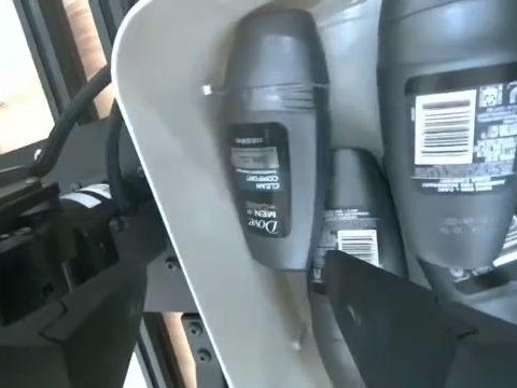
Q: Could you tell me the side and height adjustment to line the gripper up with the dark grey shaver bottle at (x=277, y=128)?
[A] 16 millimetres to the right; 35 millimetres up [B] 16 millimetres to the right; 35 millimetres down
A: A
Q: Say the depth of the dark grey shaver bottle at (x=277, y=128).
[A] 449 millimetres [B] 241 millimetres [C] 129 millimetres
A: C
